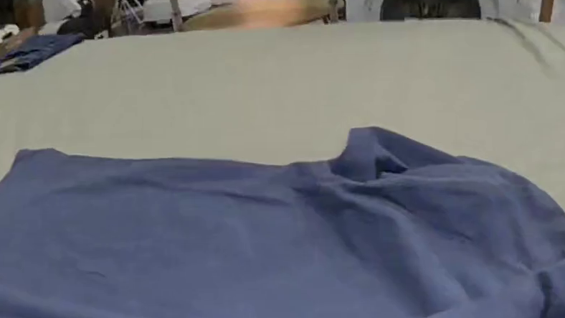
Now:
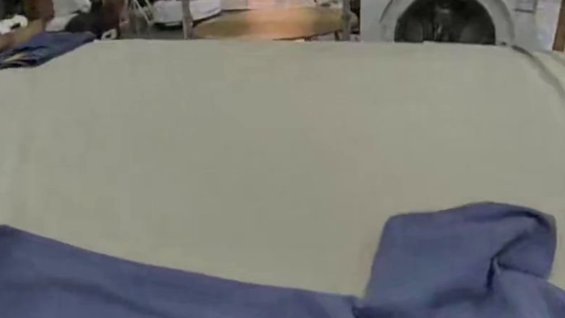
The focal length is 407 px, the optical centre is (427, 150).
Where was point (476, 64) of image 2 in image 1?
[457, 38]
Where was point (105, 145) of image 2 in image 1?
[99, 135]
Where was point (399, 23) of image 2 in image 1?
[385, 4]
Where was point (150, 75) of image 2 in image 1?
[140, 69]
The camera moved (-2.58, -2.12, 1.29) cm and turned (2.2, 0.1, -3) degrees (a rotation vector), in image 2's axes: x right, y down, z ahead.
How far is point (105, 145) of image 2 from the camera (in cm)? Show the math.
Match in image 1: (99, 135)
Lens distortion: too large to triangulate
Depth ≈ 43.1 cm
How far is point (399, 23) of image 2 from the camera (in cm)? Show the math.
Match in image 1: (385, 4)
Lens distortion: too large to triangulate
Depth ≈ 135.5 cm
